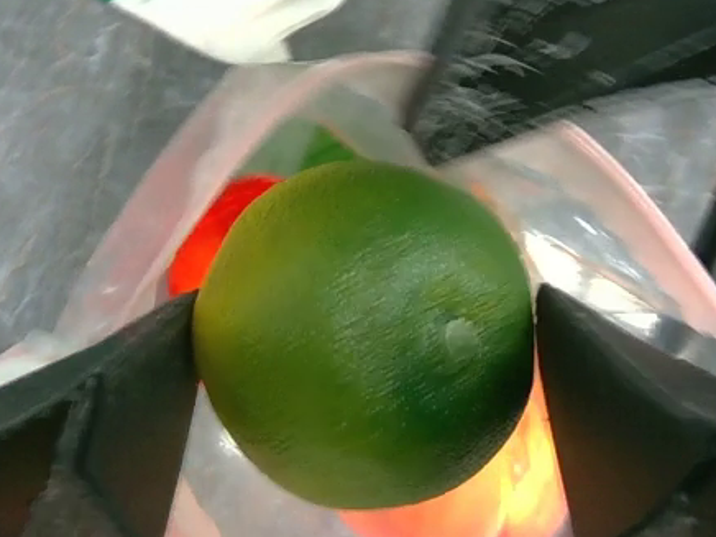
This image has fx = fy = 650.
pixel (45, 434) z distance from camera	79 mm
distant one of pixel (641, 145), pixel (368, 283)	Pixel (641, 145)
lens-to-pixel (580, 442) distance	115 mm
